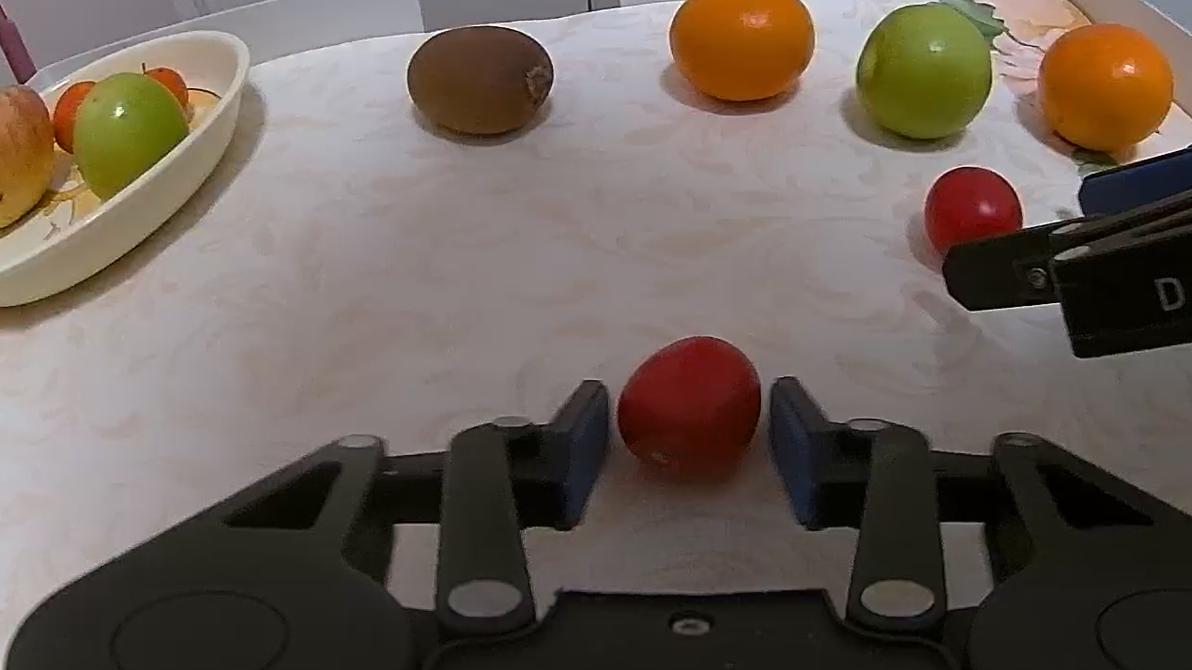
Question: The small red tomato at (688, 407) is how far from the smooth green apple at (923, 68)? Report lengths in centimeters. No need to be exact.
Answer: 16 cm.

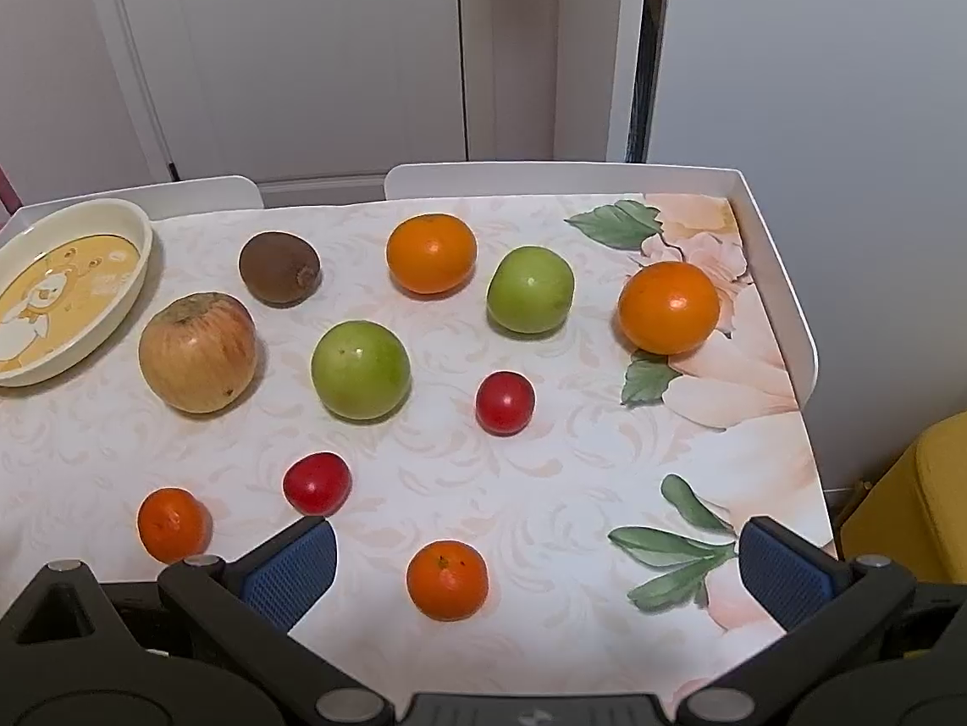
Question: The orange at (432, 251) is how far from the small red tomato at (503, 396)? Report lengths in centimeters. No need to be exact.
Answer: 11 cm.

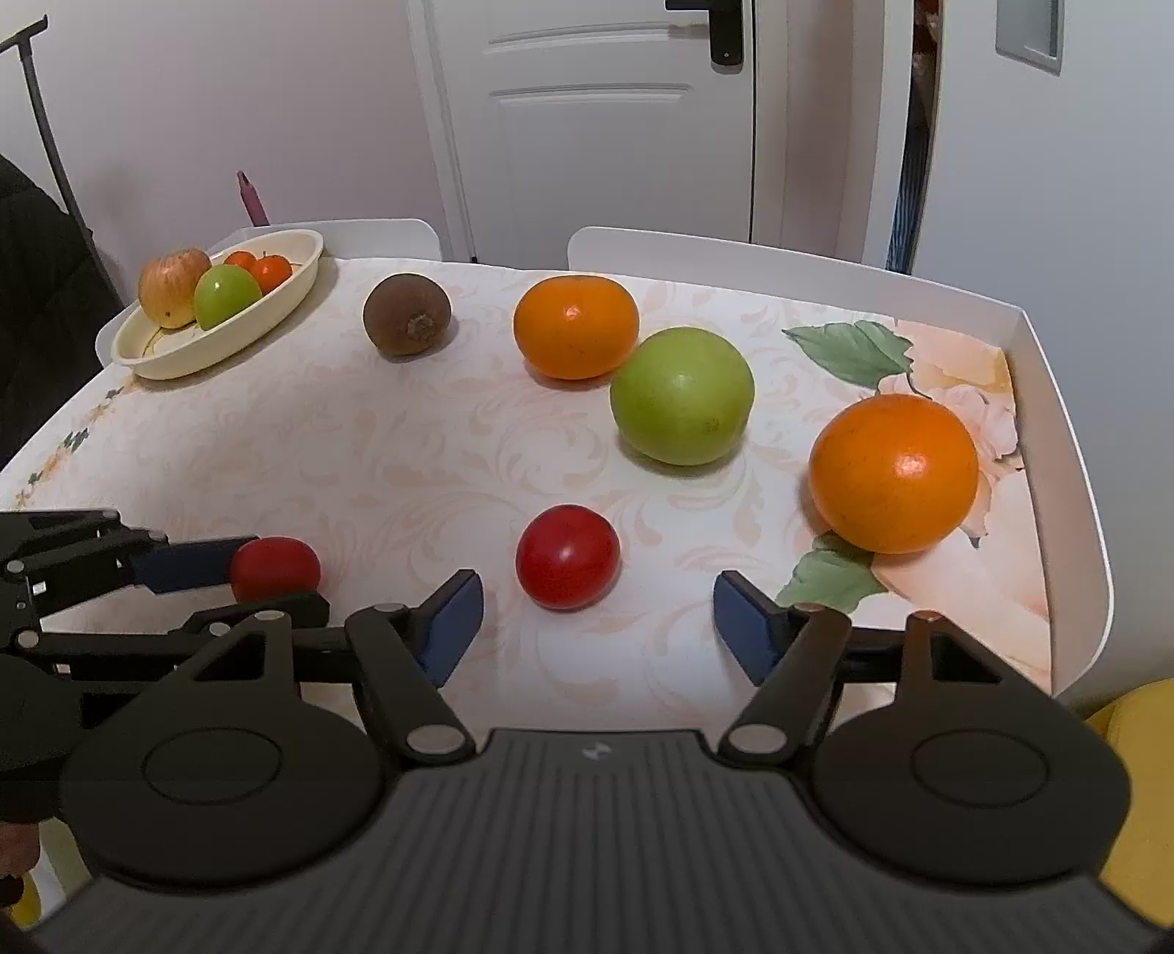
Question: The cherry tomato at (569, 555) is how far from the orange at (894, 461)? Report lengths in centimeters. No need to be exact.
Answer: 10 cm.

